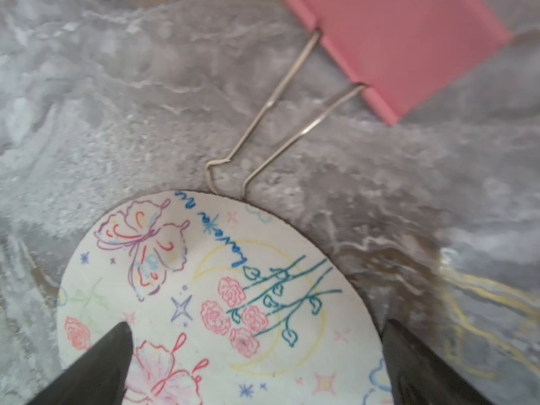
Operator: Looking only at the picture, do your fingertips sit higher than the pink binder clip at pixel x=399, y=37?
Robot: no
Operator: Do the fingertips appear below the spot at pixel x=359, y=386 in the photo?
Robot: no
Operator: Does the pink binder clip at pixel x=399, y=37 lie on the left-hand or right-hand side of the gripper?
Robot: right
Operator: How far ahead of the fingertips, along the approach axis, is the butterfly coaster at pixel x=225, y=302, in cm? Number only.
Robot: 1.7
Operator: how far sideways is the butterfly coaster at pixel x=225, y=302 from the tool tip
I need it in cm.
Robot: 1.7 to the left
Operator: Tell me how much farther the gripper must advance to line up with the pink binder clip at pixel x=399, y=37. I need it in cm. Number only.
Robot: 1.8
